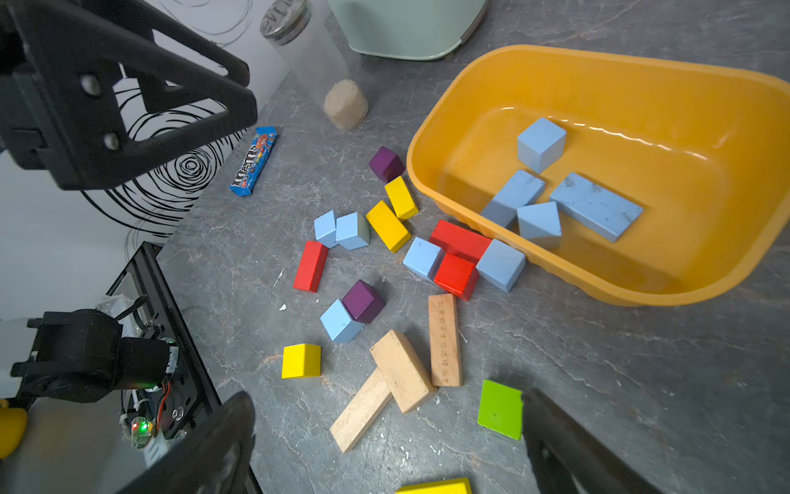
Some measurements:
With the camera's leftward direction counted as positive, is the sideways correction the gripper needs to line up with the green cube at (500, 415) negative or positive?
Negative.
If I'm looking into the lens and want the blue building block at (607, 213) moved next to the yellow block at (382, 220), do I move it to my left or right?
Right.
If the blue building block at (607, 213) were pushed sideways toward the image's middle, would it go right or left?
Left.
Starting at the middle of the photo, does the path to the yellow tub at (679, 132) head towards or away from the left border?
Away from.
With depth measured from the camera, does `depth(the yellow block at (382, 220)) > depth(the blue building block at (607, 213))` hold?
Yes.
